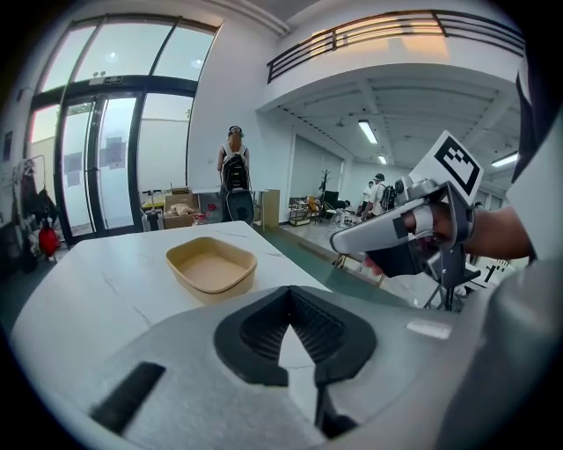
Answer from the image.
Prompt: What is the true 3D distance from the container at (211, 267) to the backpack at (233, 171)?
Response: approx. 4.7 feet

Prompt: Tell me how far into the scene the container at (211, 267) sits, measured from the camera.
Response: approx. 0.9 feet

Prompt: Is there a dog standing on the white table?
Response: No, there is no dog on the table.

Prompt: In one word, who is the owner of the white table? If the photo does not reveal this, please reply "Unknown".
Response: Unknown

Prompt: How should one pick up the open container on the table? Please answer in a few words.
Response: Grip it gently by the rim.

